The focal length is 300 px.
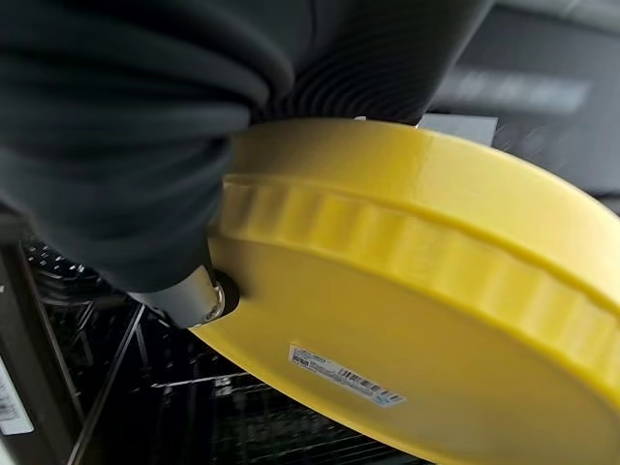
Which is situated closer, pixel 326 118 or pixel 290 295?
pixel 326 118

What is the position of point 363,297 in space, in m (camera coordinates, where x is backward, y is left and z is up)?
(-0.096, -0.022, -0.015)

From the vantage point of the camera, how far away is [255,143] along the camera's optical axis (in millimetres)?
87

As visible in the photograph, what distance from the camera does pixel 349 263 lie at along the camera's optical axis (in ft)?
0.231

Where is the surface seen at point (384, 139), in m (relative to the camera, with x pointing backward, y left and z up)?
(-0.077, -0.023, 0.028)

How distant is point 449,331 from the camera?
91mm

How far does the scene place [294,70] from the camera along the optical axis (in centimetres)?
6.3

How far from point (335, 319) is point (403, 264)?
56 mm

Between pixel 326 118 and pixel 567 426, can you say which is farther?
pixel 567 426

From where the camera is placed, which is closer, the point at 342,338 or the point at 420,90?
the point at 420,90

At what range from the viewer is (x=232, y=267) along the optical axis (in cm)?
11.4

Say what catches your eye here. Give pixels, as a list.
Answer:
- yellow plate (417, 310)

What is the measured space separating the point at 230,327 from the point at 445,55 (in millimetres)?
147

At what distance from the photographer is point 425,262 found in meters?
0.066

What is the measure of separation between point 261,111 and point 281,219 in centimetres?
3.0

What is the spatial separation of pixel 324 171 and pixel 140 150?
4.1cm

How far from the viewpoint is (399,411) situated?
0.571ft

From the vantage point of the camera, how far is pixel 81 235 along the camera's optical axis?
6.1 cm
